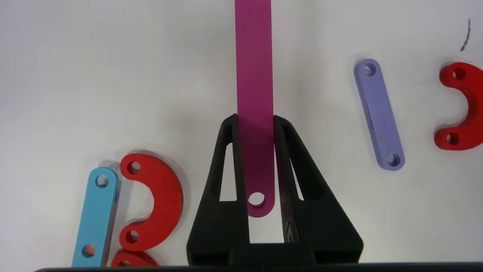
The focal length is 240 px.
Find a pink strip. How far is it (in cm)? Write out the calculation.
Location: (253, 75)
Edges: (237, 109), (272, 108)
Apparent size = √((272 - 237)² + (109 - 108)²) = 35 px
True size ≈ 1.8 cm
Distance = focal length × true size / apparent size = 240 × 1.8 / 35 = 12.3 cm
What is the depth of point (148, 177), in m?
0.179
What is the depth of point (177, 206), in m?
0.179
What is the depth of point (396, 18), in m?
0.196
